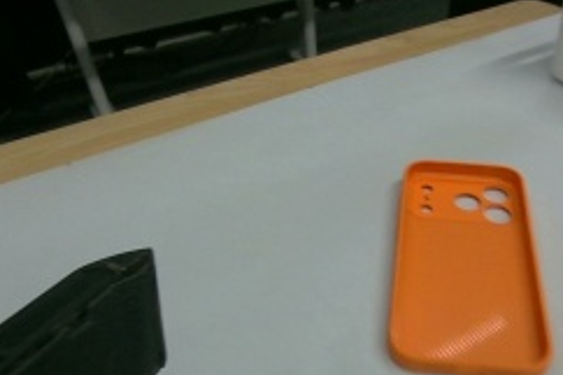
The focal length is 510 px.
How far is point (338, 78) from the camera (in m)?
0.495
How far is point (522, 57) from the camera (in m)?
0.481
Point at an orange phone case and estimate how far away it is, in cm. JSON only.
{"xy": [471, 329], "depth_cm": 24.7}
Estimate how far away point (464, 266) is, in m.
0.278
